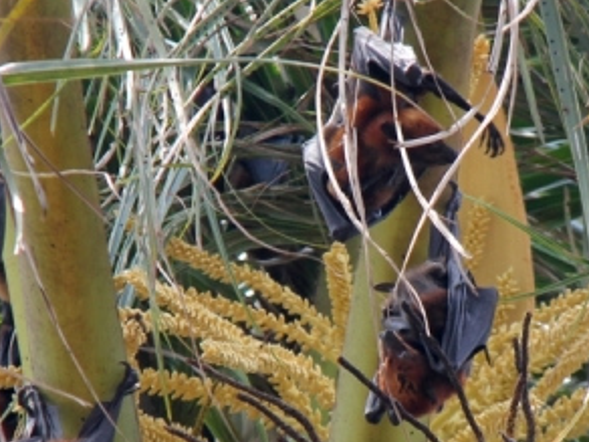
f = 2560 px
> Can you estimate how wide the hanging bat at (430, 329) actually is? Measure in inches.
Somewhere near 3.5 in.
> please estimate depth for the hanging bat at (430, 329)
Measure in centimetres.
217.5 cm, roughly.
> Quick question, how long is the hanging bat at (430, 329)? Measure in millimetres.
Approximately 204 mm.
